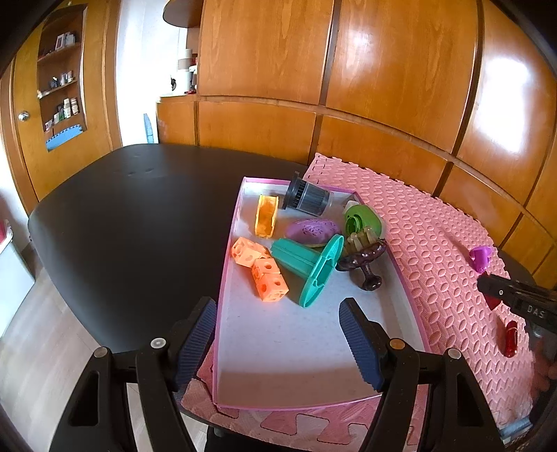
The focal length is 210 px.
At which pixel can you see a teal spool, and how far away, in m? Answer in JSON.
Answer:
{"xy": [310, 268], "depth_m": 0.190}

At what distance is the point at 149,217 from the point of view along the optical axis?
1.069 ft

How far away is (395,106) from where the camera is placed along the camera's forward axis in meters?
0.38

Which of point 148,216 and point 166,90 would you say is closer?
point 148,216

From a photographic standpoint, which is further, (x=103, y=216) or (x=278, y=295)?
(x=103, y=216)

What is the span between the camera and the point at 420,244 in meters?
0.31

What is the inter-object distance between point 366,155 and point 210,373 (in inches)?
22.39

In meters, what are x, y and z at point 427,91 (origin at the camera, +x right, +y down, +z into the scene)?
(0.363, -0.367, 0.320)

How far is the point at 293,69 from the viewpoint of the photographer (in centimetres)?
40.5

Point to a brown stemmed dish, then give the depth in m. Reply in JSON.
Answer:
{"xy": [366, 264], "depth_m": 0.220}

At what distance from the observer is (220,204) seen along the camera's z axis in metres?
0.36

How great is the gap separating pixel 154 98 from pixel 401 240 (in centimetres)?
99.7

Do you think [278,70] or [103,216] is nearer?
[103,216]

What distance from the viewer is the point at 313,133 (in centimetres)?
50.9

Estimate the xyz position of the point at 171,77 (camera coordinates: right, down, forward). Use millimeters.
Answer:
(-400, -625, 552)

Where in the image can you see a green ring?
[362, 219]

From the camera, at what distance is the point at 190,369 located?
2.78 inches

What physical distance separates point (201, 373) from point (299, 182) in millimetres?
251

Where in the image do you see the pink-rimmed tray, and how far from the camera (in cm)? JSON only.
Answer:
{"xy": [265, 362], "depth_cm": 15.8}

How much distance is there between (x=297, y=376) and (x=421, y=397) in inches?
5.35

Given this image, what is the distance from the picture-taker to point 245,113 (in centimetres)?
52.3

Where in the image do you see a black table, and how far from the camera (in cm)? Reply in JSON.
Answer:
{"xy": [132, 216], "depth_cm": 32.8}

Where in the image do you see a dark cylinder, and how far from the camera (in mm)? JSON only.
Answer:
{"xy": [306, 198], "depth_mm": 283}
